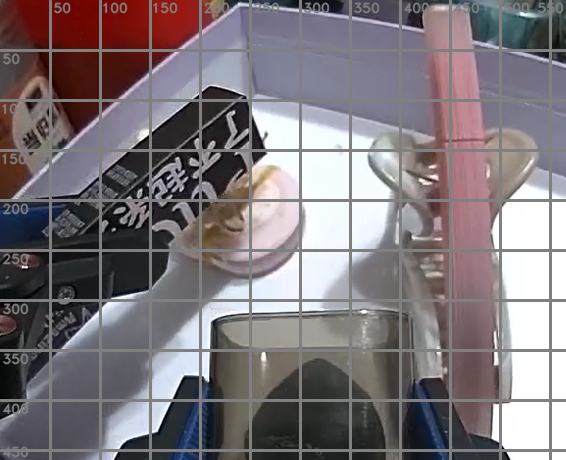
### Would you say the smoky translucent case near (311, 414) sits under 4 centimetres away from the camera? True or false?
false

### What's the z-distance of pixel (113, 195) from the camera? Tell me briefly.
The range from the camera to pixel (113, 195) is 14.8 centimetres.

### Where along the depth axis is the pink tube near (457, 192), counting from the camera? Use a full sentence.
The depth at the pink tube near (457, 192) is 14.2 centimetres.

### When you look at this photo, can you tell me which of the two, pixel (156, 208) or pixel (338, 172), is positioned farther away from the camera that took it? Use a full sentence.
As for pixel (156, 208) and pixel (338, 172), the farther away is pixel (338, 172).

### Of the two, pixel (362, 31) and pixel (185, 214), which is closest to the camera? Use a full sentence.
Of pixel (362, 31) and pixel (185, 214), the camera is closer to pixel (185, 214).

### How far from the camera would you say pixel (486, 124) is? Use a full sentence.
As far as I can tell, pixel (486, 124) is 22.7 centimetres from the camera.

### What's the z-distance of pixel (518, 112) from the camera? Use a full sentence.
As far as I can tell, pixel (518, 112) is 21.4 centimetres from the camera.

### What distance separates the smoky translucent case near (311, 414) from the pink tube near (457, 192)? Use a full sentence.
The segment joining the smoky translucent case near (311, 414) and the pink tube near (457, 192) has a length of 7.5 centimetres.

